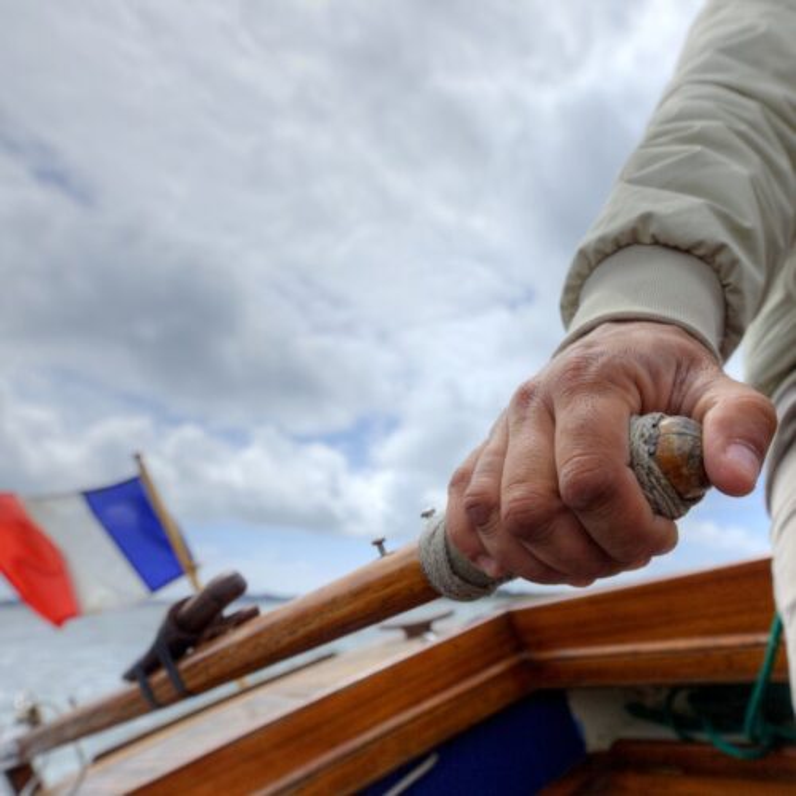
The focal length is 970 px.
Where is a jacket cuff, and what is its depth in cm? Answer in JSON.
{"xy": [653, 293], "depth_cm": 54.9}
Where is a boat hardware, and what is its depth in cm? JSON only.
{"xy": [190, 631], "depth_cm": 91.6}
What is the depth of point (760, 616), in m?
0.946
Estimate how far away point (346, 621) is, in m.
0.685
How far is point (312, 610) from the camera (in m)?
0.717
